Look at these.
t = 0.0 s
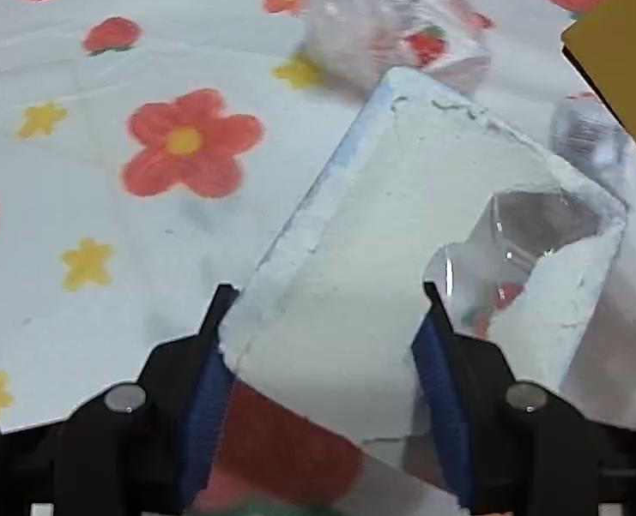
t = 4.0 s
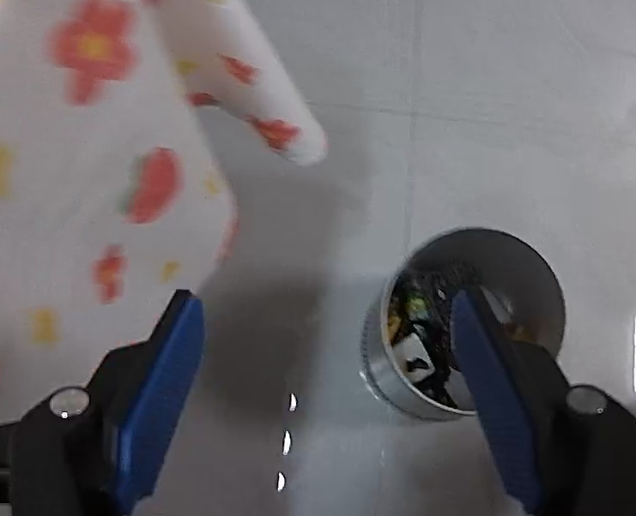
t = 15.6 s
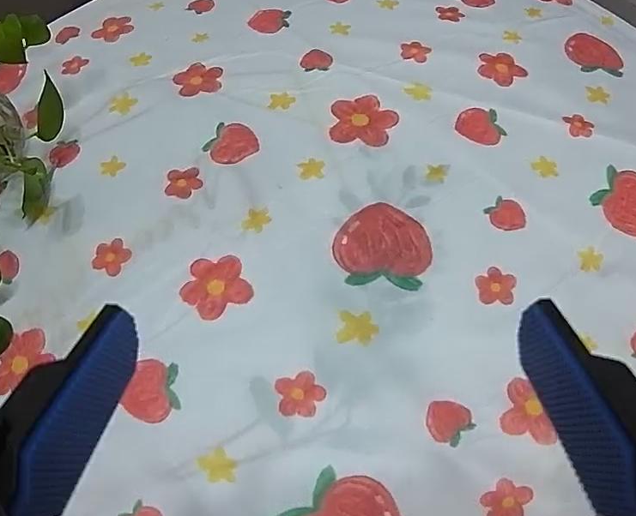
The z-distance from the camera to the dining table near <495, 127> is 0.472 metres.
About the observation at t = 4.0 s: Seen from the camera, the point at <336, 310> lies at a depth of 0.848 metres.
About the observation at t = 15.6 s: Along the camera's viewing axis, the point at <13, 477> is 0.068 metres out.
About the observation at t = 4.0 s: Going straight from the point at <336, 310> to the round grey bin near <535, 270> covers 0.345 metres.
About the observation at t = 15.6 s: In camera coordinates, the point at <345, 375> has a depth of 0.366 metres.
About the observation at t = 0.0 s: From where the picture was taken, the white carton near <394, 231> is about 0.105 metres away.
